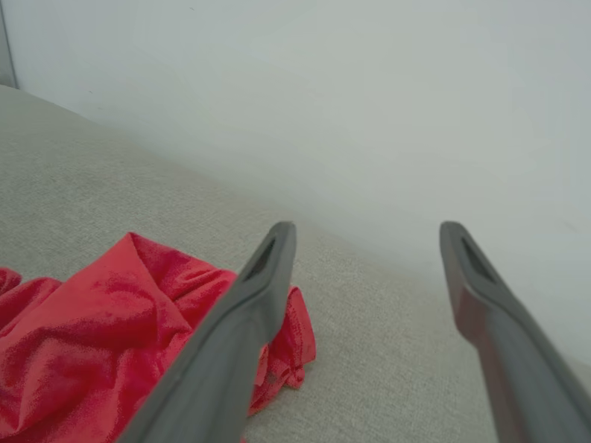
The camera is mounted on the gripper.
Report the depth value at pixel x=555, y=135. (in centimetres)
Around 41.4 cm

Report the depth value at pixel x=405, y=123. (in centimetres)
Around 51.1 cm

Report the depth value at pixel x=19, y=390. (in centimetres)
Around 22.3 cm

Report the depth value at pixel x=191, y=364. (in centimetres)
Around 7.0 cm

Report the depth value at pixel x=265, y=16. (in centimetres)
Around 55.9 cm

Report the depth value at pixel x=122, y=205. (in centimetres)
Around 41.8 cm

